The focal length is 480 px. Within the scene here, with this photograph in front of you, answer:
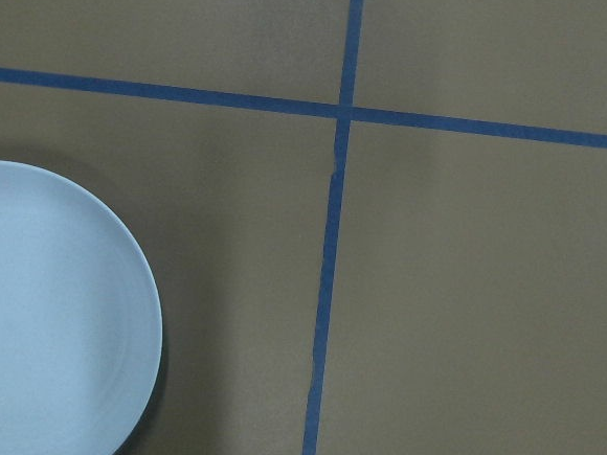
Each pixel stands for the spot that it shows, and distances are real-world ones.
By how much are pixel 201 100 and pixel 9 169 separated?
0.448ft

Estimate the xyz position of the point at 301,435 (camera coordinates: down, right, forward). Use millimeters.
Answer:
(155, -1, 361)

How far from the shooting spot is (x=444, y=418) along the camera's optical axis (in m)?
0.368

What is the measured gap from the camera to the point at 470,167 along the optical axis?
36.5 cm

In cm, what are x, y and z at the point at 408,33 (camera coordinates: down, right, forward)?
(-14.5, 7.9, 35.9)

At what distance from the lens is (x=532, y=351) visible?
37.2cm

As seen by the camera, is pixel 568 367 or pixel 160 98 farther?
pixel 568 367

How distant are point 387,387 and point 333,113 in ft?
0.686

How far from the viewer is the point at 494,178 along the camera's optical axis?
36.6 centimetres

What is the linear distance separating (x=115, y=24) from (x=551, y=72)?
32.6 cm

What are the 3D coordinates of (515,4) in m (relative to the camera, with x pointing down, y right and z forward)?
(-0.169, 0.161, 0.364)

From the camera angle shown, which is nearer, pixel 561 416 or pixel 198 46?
pixel 198 46

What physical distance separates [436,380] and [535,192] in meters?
0.161

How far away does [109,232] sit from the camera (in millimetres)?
331

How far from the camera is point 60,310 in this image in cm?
34.2

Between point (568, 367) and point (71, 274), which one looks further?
point (568, 367)

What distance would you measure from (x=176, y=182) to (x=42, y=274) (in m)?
0.114

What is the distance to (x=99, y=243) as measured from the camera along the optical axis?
336mm

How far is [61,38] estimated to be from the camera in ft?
1.116

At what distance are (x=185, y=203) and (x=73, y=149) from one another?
0.290ft

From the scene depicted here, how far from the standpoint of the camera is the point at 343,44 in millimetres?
355
